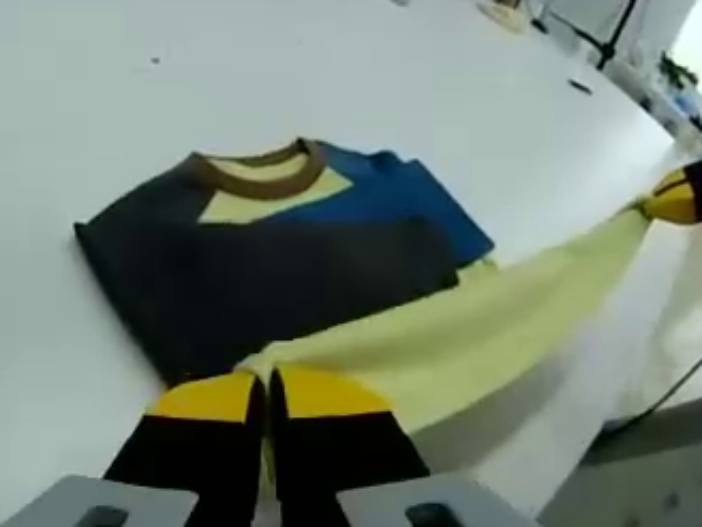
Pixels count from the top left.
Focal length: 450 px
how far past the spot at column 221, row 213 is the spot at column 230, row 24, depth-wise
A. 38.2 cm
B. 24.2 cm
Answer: B.
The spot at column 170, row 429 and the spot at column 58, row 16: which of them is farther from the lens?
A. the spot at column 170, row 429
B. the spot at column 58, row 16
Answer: B.
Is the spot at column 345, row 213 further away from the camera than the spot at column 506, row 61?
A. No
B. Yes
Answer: A.
